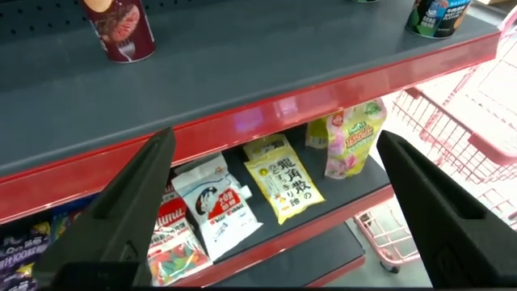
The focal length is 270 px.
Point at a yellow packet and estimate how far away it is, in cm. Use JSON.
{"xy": [292, 193], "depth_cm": 65.7}
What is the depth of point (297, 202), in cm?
64.7
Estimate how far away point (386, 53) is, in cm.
33.4
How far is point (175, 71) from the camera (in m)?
0.328
